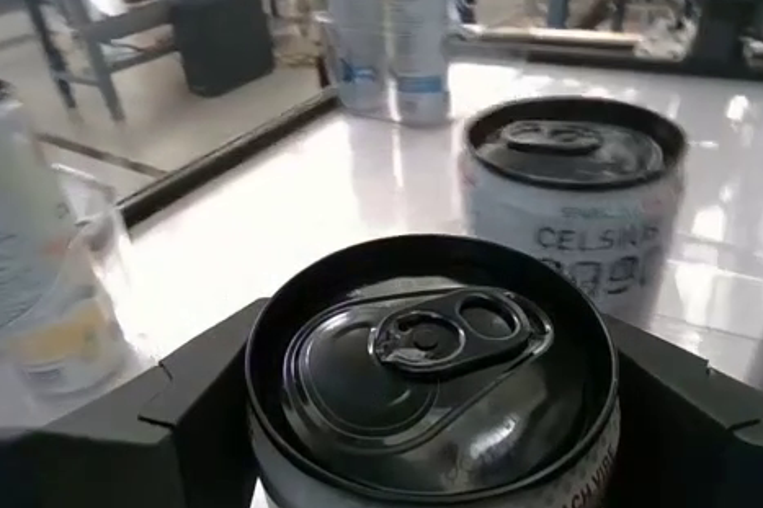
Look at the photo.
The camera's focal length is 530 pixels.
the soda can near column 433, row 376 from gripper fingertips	0.040 m
